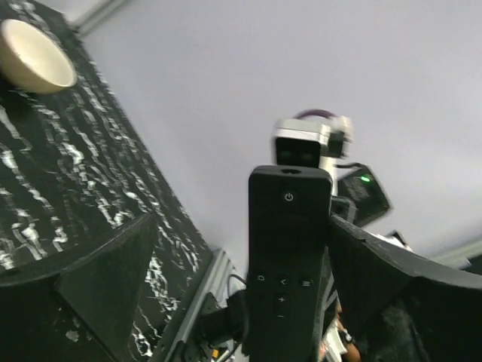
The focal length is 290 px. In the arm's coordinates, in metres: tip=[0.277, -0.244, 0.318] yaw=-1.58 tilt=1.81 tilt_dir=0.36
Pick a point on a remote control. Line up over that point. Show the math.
Remote control: pixel (290, 257)
Going straight down, the gripper lands at: (238, 221)
Gap right in the image ≈ 0.028 m
Gap up in the image ≈ -0.008 m
Image right, in the arm's axes = (cos(yaw), sin(yaw)) = (cos(-1.58), sin(-1.58)) = (-0.009, -1.000)
Image up, in the arm's axes = (-sin(yaw), cos(yaw)) = (1.000, -0.009)
Move = gap right × image right + gap up × image up = 0.028 × (-0.009, -1.000) + (-0.008) × (1.000, -0.009) = (-0.008, -0.028) m
New position = tip + move = (0.277, -0.244) + (-0.008, -0.028) = (0.269, -0.272) m
Length of the move = √((-0.008)² + (-0.028)²) = 0.029 m
Lined up to begin with (within 0.02 m)? 0.029 ≥ 0.02, so no
